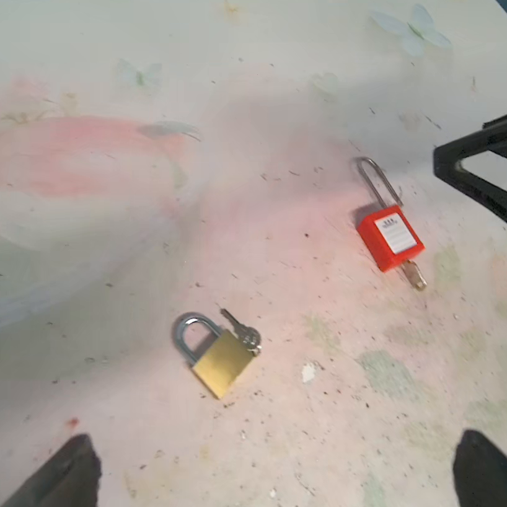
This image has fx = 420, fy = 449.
Which one, the red padlock @ <385, 229> or the brass padlock @ <224, 358>, is not the rightmost of the two?

the brass padlock

If the picture were reflected across its vertical centre line, is the red padlock @ <385, 229> then to the left or right of the brass padlock @ <224, 358>?

left

Treated as a south-up map, would the brass padlock @ <224, 358> lie to the south of the red padlock @ <385, 229>?

no

